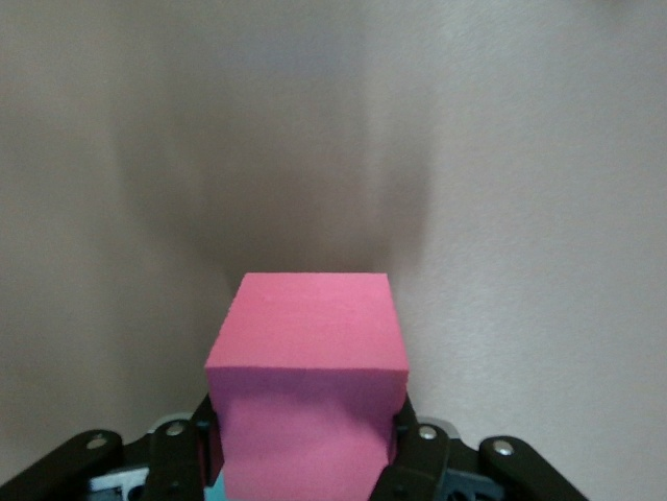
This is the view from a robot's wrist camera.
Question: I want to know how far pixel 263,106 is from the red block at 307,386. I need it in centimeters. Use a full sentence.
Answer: The 3D distance between pixel 263,106 and the red block at 307,386 comes to 13 centimeters.

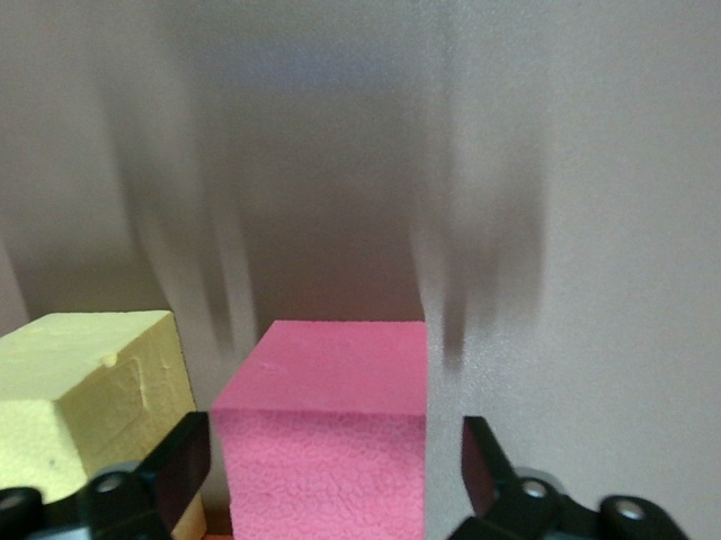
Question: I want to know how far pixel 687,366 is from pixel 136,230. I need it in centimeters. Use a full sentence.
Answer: The 3D distance between pixel 687,366 and pixel 136,230 comes to 22 centimeters.

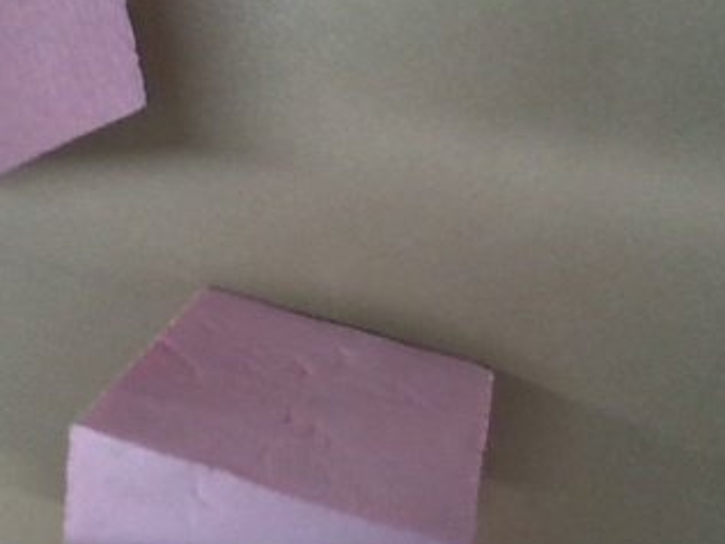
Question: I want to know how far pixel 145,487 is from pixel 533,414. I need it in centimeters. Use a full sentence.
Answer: The 3D distance between pixel 145,487 and pixel 533,414 comes to 8 centimeters.

